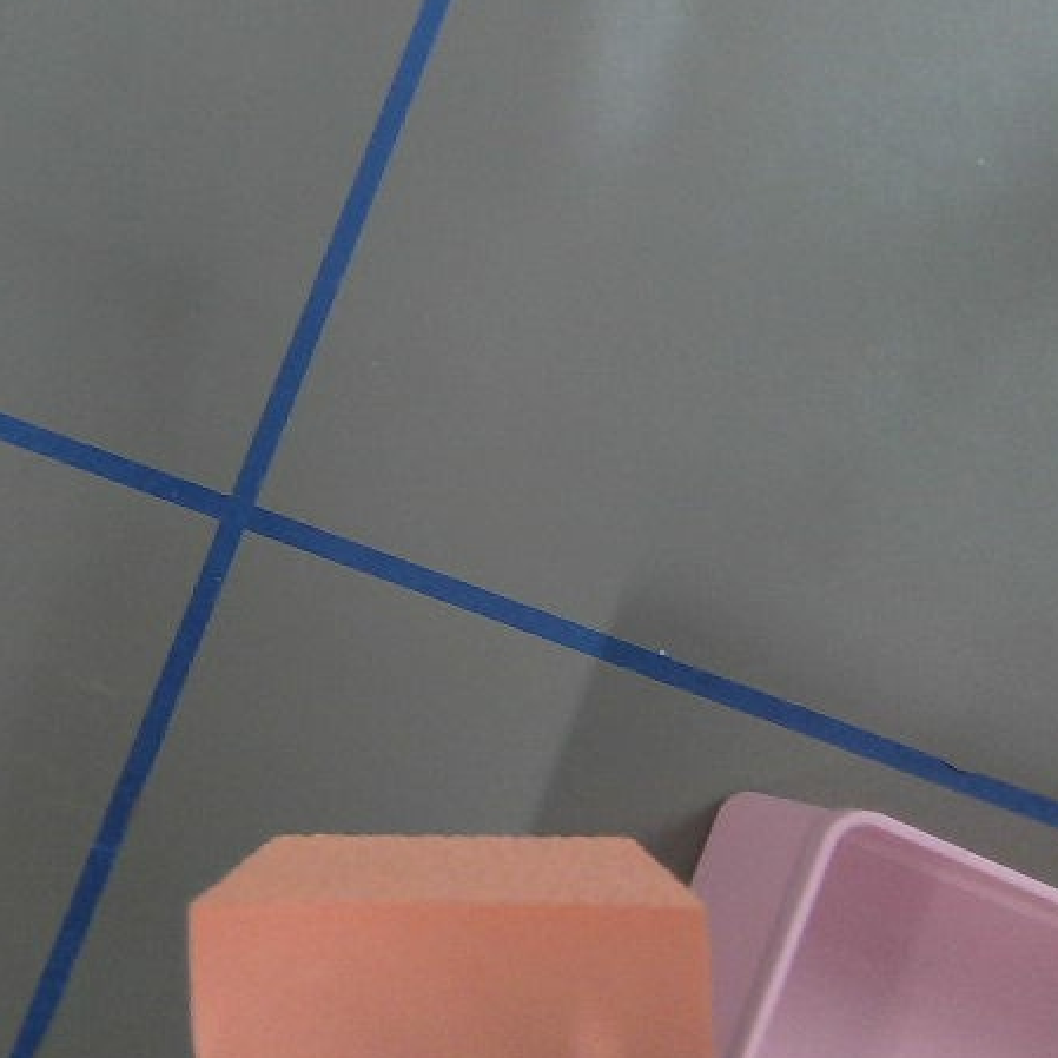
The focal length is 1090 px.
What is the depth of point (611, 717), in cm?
43.1
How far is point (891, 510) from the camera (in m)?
0.44
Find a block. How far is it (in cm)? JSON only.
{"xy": [342, 953], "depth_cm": 11.0}
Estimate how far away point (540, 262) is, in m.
0.44
